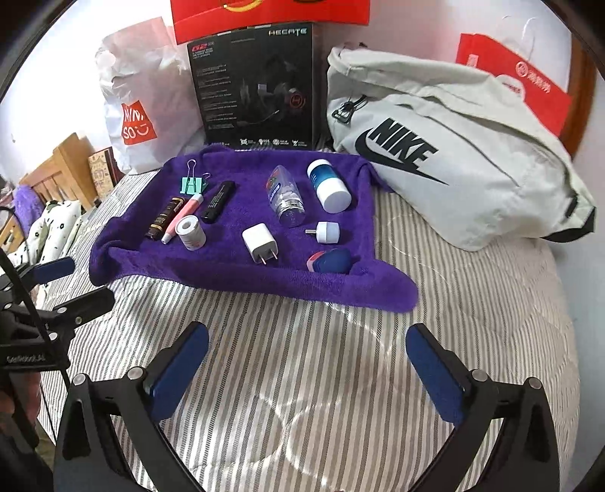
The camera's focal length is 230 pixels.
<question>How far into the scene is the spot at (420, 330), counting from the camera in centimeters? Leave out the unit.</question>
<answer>9.6</answer>
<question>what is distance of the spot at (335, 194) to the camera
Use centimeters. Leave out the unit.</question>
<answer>25.6</answer>
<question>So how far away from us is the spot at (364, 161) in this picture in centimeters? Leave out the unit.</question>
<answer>28.8</answer>
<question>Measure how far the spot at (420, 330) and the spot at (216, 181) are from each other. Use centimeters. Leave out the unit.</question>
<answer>34.3</answer>
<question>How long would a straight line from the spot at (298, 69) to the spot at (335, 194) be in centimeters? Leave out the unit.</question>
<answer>21.2</answer>
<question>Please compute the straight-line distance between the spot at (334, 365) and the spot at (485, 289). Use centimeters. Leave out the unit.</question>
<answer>20.0</answer>
